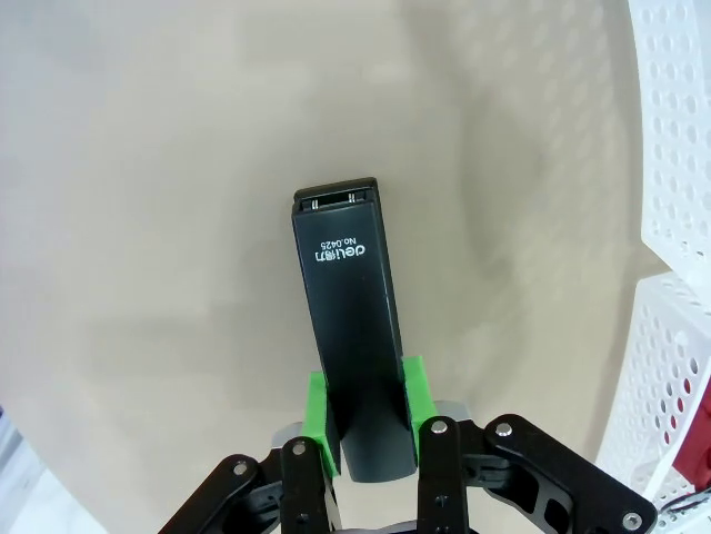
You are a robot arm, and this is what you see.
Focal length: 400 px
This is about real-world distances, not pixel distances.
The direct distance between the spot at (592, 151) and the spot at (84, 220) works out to 23.4 cm.
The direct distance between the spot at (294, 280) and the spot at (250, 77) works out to 8.7 cm.
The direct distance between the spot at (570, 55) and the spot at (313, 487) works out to 18.0 cm.
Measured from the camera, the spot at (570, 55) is 13.3 cm away.
